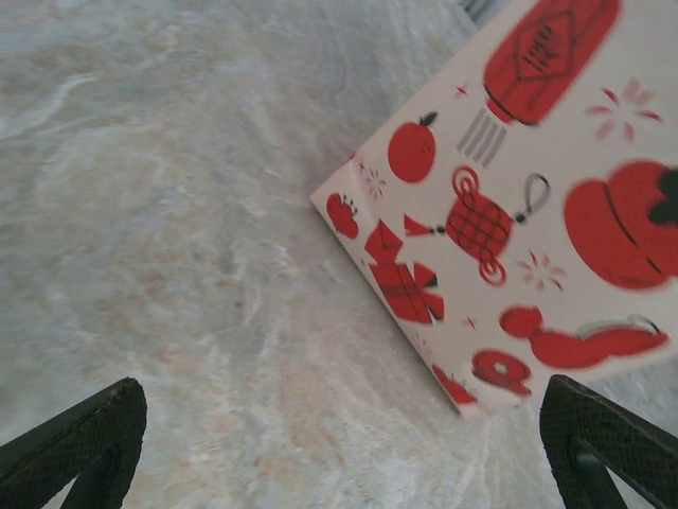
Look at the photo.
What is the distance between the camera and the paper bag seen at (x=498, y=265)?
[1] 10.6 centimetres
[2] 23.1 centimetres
2
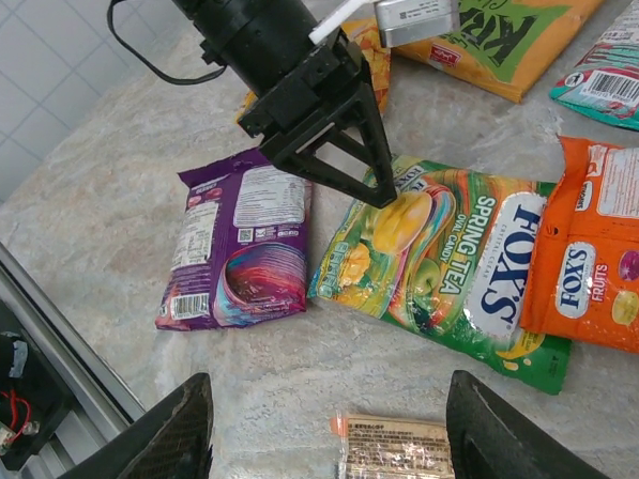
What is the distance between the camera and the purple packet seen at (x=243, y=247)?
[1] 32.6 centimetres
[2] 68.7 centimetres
1
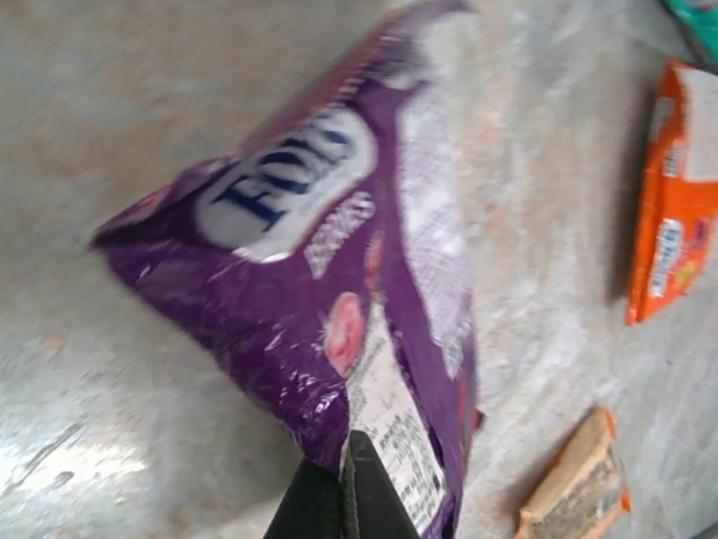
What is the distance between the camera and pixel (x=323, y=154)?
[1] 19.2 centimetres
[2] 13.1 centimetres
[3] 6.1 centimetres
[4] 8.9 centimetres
4
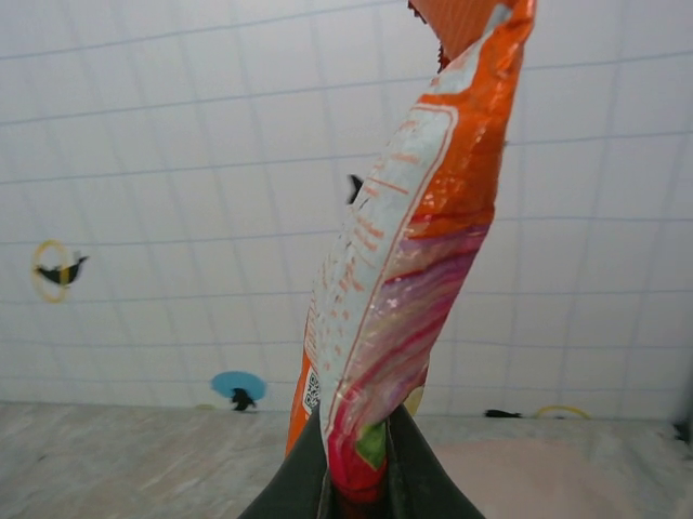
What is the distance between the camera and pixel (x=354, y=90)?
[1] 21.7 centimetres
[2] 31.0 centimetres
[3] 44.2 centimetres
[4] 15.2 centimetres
3
